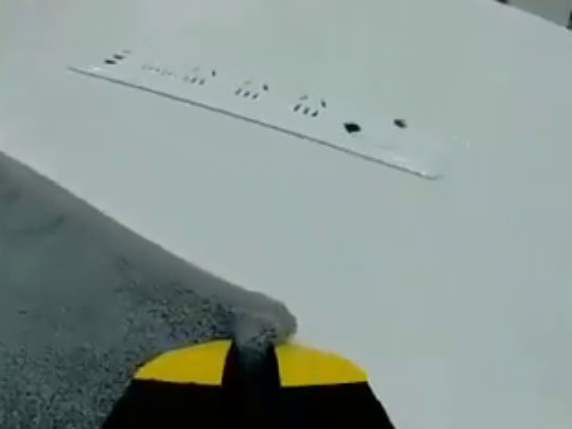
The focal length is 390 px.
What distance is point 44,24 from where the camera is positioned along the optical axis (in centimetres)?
35.2

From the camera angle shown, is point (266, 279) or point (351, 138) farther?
point (351, 138)

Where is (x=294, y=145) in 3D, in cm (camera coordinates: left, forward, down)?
(-0.5, 21.3, -3.8)

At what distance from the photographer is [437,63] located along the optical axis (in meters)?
0.31

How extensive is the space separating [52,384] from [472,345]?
15.1 centimetres

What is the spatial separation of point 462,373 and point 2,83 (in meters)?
0.37

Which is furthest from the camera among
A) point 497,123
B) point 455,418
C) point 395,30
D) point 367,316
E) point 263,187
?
point 395,30

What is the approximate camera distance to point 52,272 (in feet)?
0.43

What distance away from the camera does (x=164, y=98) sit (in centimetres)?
24.1

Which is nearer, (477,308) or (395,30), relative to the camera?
(477,308)

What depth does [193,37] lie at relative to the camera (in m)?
0.32

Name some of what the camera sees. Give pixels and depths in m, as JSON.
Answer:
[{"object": "power strip", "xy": [264, 110], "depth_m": 0.235}]

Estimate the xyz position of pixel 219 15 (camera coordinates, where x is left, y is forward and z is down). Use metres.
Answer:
(0.066, 0.363, -0.206)

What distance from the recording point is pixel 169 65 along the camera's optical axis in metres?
0.28

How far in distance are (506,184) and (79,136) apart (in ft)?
0.84

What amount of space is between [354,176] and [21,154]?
19.3cm

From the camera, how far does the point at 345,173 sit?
0.655 feet

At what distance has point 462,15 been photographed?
0.45 metres
